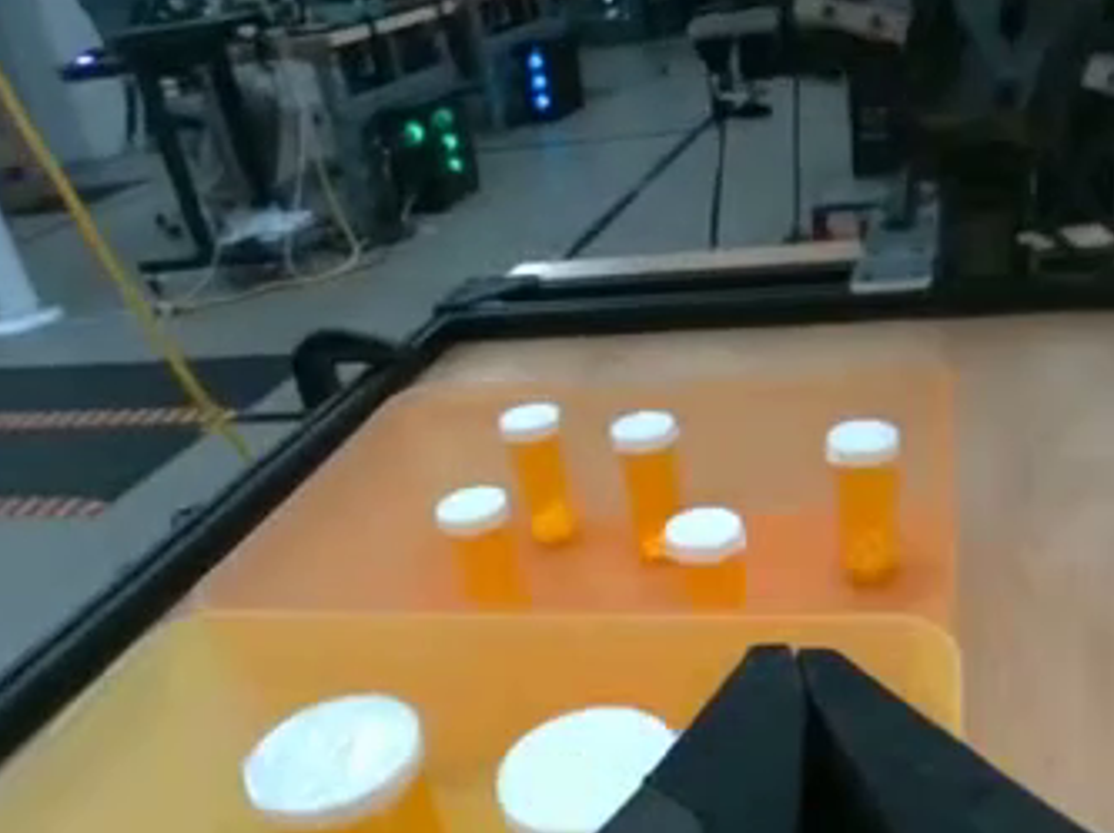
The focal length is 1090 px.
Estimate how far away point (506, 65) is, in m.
5.12
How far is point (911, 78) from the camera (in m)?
0.44
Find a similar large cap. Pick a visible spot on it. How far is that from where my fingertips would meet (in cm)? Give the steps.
Where the fingertips would meet: at (802, 701), depth ≈ 11.0 cm
Similar large cap: at (332, 764), depth ≈ 27.1 cm
Ahead = object depth − fingertip depth = 27.1 − 11.0 = 16.1 cm
Right of the fingertips ≈ -10.3 cm
Down from the fingertips ≈ 4.4 cm
Total distance = √(ahead² + right² + down²) = √(16.1² + (-10.3)² + 4.4²) = 19.6 cm
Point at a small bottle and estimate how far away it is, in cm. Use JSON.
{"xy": [643, 433], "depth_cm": 43.6}
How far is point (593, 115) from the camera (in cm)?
535.2
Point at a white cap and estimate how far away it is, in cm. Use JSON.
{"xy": [577, 767], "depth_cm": 25.8}
